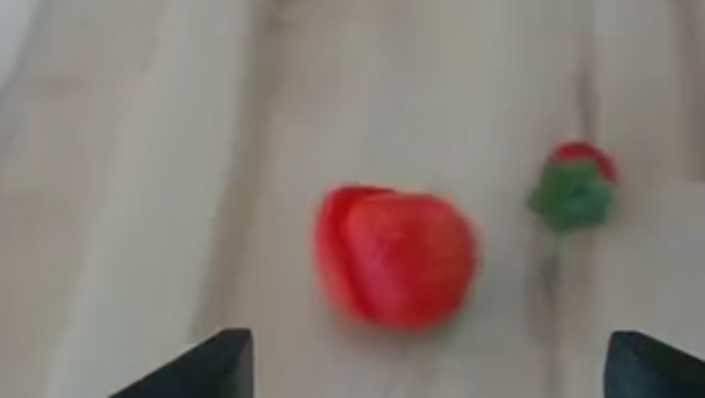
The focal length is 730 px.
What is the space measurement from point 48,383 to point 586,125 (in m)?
0.21

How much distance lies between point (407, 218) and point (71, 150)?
0.14 meters

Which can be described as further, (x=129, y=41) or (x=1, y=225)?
(x=129, y=41)

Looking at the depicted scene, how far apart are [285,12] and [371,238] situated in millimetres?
136

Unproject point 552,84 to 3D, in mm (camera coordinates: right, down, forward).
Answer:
(76, -43, 278)

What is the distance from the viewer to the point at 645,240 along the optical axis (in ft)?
0.80

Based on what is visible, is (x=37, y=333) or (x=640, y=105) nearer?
(x=37, y=333)

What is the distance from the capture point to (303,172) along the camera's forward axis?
270 millimetres

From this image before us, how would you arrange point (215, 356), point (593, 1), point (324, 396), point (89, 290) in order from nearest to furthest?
point (215, 356)
point (324, 396)
point (89, 290)
point (593, 1)

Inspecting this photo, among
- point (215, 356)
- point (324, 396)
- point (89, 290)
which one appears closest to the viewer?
point (215, 356)

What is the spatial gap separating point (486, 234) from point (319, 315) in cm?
6.4

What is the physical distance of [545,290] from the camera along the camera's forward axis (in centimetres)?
23.9

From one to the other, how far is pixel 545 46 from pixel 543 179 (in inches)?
2.66

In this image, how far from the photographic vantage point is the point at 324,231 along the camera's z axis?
8.53 inches

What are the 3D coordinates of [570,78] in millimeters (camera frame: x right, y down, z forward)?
(83, -46, 279)

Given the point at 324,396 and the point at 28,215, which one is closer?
the point at 324,396

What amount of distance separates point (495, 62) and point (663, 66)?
6.3 cm

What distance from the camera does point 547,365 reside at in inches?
8.94

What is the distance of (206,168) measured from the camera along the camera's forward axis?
274mm

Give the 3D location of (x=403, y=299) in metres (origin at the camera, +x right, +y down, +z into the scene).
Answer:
(0.015, 0.029, 0.212)

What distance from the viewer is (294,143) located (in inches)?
10.88

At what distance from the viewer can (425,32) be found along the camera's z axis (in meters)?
0.30

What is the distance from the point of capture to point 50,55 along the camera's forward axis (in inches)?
12.15
